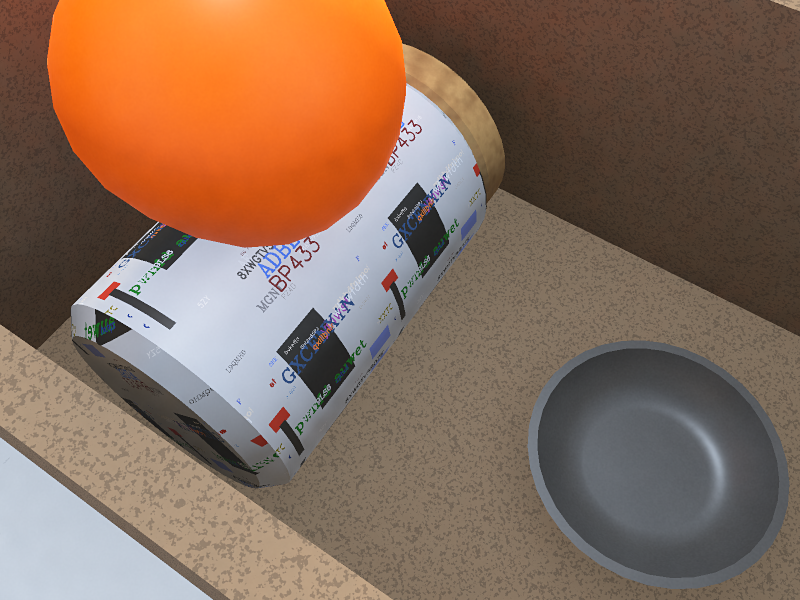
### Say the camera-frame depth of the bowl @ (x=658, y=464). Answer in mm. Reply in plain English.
Looking through the camera, the bowl @ (x=658, y=464) is about 247 mm away.

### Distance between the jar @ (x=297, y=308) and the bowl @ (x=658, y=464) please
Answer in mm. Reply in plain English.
Going straight from the jar @ (x=297, y=308) to the bowl @ (x=658, y=464) covers 131 mm.

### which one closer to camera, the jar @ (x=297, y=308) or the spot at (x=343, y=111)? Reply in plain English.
Checking the jar @ (x=297, y=308) against the spot at (x=343, y=111), the one with less depth is the spot at (x=343, y=111).

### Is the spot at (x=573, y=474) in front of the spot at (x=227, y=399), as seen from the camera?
no

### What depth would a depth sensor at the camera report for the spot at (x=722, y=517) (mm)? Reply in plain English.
Along the camera's viewing axis, the spot at (x=722, y=517) is 236 mm out.

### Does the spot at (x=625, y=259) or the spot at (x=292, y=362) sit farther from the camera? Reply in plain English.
Of the spot at (x=625, y=259) and the spot at (x=292, y=362), the one with the larger depth is the spot at (x=625, y=259).

